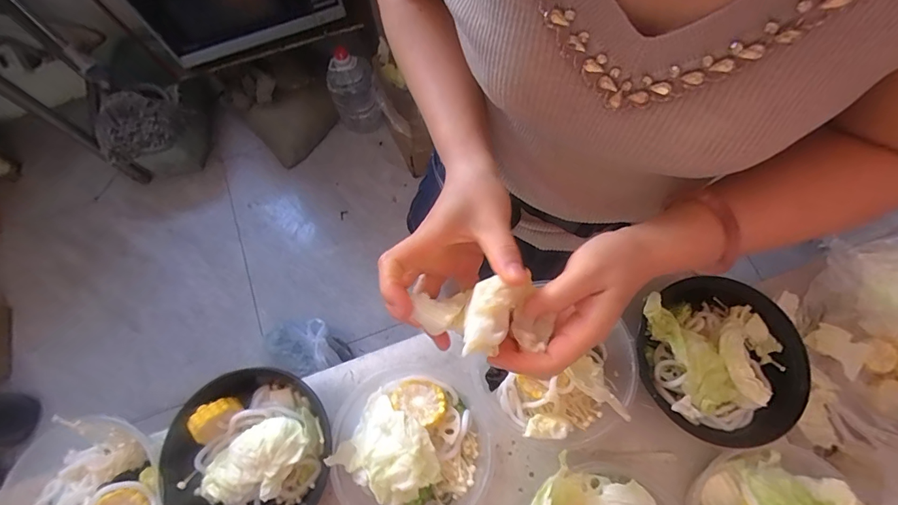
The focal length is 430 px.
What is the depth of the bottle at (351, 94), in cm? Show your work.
Opposite edges: (341, 46), (363, 133)
True size: about 30.9 cm
Size in the image = sqrt((363 - 341)^2 + (133 - 46)^2) = 90 px
Distance from the camera = focal length * true size / size in the image = 430 * 30.9 / 90 = 147.6 cm
